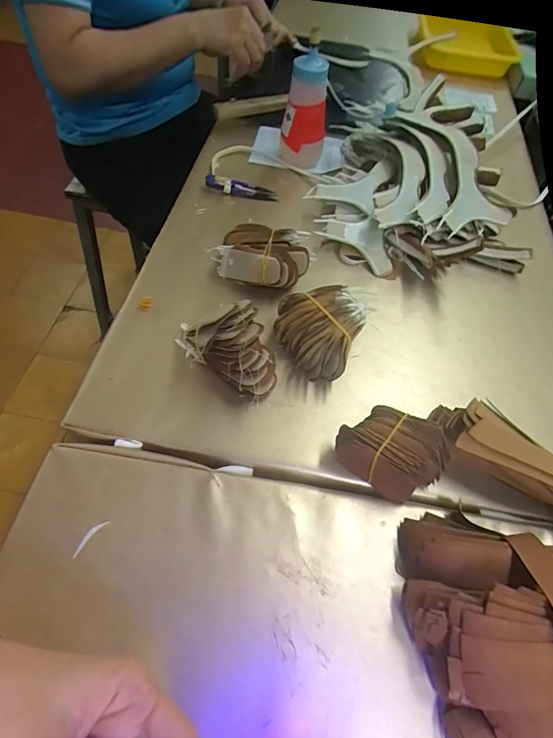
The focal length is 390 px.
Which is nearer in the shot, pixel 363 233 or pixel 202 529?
pixel 202 529

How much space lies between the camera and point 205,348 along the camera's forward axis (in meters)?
0.345

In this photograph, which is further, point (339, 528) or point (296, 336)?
point (296, 336)

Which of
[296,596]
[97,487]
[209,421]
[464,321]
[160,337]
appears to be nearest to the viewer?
[296,596]

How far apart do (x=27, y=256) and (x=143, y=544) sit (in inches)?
50.59

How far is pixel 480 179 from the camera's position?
0.513 meters

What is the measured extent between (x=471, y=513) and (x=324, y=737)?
0.645 ft

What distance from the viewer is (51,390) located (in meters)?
1.049

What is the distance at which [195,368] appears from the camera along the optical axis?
38.7 centimetres

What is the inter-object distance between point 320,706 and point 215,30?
0.648m

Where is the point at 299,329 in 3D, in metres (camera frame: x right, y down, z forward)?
(0.022, -0.039, 0.383)

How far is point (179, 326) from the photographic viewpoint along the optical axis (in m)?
0.407

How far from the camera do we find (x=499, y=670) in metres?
0.231

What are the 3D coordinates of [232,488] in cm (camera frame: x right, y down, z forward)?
(-3.7, 9.9, 32.7)

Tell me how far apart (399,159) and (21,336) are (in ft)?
3.595

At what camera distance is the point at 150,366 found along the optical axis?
1.267ft

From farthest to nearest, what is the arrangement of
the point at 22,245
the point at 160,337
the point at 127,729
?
the point at 22,245, the point at 160,337, the point at 127,729

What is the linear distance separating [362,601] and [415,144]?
1.663ft

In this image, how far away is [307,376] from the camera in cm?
38.0

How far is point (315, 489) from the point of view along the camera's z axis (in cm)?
33.3

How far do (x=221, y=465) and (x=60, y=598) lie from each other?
0.146m

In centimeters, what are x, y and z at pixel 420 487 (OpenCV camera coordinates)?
(12.8, 10.5, 34.8)

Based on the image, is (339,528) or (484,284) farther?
(484,284)
